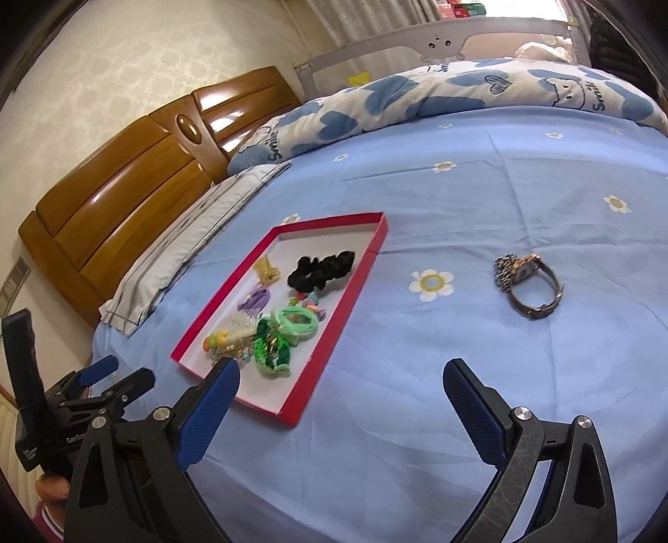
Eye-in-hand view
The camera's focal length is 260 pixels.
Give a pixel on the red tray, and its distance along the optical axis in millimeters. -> [358, 275], 279 millimeters
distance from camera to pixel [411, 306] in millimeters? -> About 243 millimeters
